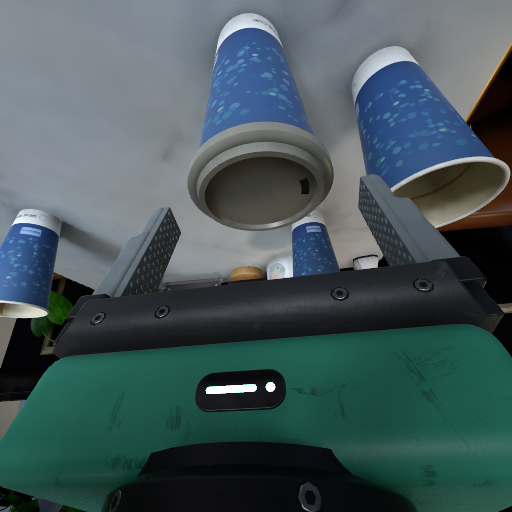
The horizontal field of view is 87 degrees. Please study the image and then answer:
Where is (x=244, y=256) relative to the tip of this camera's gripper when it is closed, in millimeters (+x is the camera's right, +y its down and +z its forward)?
(-31, 31, 467)

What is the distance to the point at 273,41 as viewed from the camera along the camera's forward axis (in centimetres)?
20.2

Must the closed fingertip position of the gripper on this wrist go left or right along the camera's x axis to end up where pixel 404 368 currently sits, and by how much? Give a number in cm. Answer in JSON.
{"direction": "right", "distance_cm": 2.5}

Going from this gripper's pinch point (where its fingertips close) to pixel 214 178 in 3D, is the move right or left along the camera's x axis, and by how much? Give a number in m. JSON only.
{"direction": "left", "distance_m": 0.029}

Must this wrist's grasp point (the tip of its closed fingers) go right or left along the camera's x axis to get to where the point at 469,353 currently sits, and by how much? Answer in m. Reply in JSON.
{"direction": "right", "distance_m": 0.038}

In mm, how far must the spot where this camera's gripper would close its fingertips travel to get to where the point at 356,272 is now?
96

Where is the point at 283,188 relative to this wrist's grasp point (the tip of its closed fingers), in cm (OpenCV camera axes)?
(1.3, -1.3, 0.7)

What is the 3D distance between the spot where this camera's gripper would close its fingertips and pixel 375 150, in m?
0.119

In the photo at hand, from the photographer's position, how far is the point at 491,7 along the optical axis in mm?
224

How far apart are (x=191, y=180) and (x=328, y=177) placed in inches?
3.28

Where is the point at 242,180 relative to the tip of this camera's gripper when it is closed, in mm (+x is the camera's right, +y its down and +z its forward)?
(-12, -15, -2)

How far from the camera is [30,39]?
225mm

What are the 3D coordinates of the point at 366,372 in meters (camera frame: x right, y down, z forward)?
(0.022, 0.023, 0.054)

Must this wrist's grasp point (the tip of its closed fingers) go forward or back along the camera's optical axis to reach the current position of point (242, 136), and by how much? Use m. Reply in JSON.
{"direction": "back", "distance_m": 0.027}

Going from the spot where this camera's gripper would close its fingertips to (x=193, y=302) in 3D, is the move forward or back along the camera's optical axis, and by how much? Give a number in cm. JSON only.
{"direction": "back", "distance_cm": 8.3}

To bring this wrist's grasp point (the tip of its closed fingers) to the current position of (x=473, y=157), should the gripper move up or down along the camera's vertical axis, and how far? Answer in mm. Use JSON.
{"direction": "up", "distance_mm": 31}

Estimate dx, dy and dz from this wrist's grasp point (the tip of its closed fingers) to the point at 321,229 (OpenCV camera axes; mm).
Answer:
(106, -15, 293)

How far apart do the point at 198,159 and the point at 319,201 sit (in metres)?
0.082

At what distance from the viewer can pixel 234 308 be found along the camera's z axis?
0.074m

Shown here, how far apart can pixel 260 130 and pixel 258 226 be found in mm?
82
